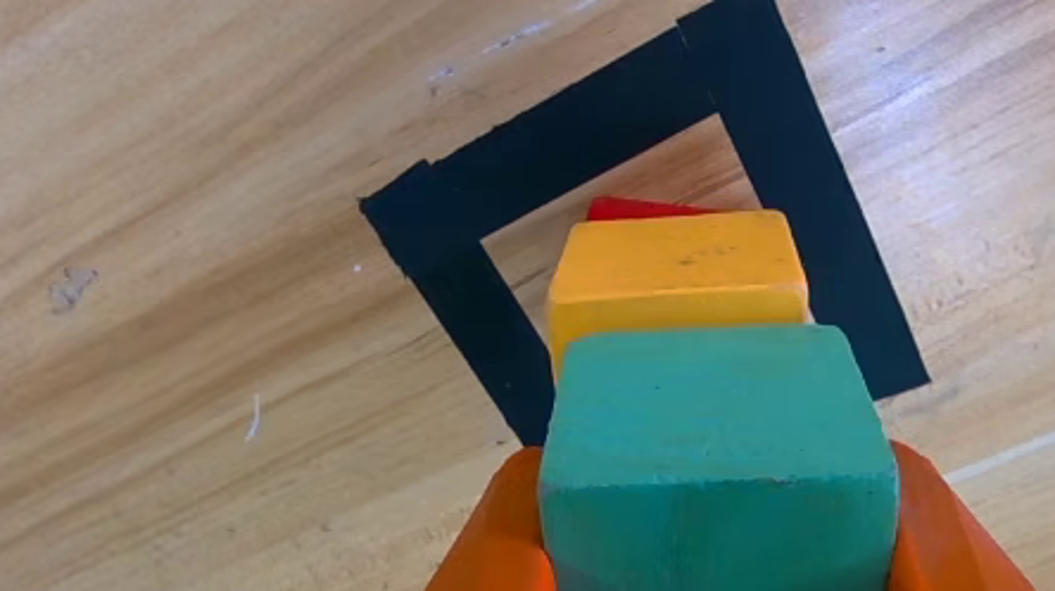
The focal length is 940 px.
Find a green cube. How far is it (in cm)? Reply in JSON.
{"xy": [711, 490], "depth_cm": 10.7}
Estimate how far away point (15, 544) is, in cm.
26.7
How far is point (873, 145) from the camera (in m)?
0.206
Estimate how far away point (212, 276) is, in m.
0.225
